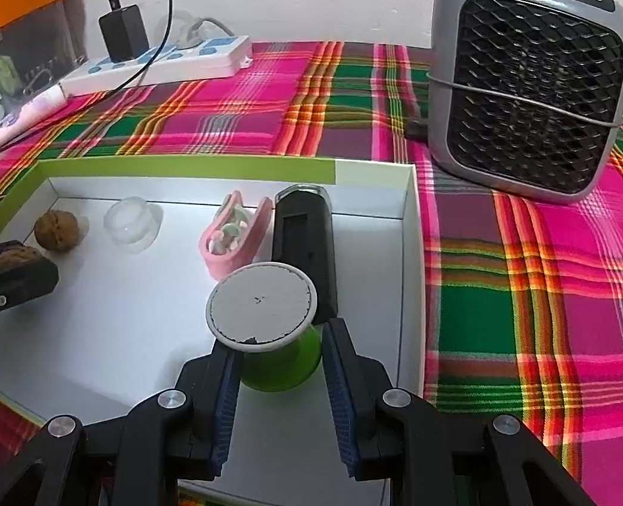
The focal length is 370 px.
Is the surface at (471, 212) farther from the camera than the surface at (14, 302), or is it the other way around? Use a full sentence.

For the surface at (471, 212) versus the surface at (14, 302), the deeper object is the surface at (471, 212).

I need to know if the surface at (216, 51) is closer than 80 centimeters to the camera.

yes

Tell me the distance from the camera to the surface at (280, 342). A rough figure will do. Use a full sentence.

Looking through the camera, the surface at (280, 342) is about 10 centimeters away.

